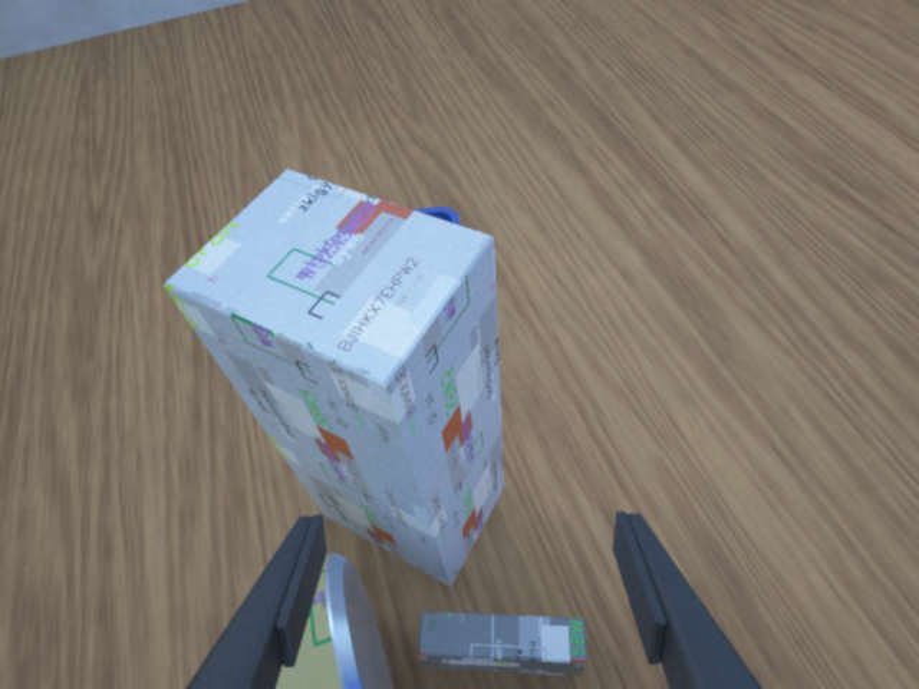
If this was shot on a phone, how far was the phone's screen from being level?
37°
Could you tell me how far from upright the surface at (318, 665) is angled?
83°
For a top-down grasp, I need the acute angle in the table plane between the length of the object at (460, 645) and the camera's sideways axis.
3°
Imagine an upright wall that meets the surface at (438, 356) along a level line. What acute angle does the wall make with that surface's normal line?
90°
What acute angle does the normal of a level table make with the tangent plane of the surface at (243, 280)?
90°
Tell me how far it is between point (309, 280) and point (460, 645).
6 in
